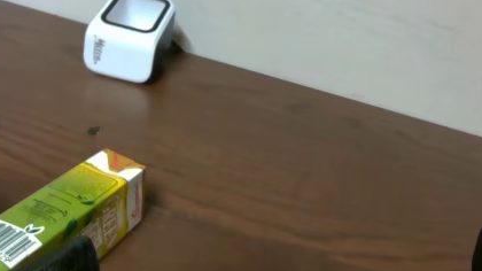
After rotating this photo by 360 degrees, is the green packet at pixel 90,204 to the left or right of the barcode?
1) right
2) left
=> 1
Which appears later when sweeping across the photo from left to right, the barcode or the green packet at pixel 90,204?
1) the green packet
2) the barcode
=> 1
